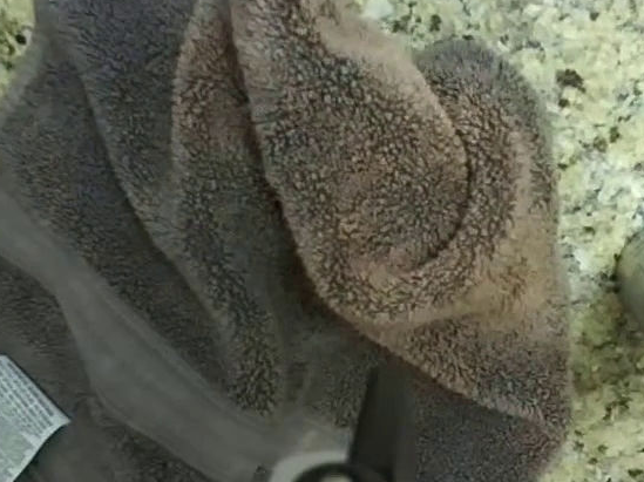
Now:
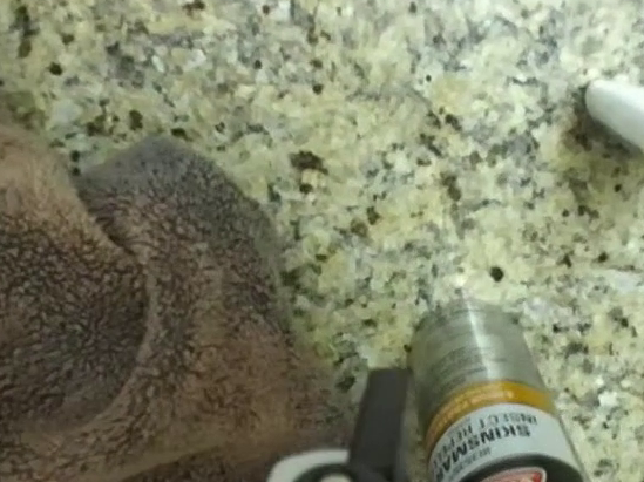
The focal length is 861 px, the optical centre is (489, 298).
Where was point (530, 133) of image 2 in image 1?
out of view
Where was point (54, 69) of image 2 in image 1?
out of view
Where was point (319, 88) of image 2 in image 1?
[595, 16]
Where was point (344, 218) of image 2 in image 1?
[589, 134]
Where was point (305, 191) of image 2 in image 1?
[562, 105]
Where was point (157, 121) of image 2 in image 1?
[453, 27]
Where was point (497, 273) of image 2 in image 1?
out of view
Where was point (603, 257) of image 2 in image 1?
out of view
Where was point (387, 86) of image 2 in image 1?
out of view
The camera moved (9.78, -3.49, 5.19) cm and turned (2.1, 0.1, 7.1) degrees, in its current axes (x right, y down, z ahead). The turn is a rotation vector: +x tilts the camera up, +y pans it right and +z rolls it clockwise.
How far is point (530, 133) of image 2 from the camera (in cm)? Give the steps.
Match in image 1: out of view, so can't triangulate
Estimated depth ≈ 35.2 cm
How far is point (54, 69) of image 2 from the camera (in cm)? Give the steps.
Match in image 1: out of view, so can't triangulate
Estimated depth ≈ 31.9 cm
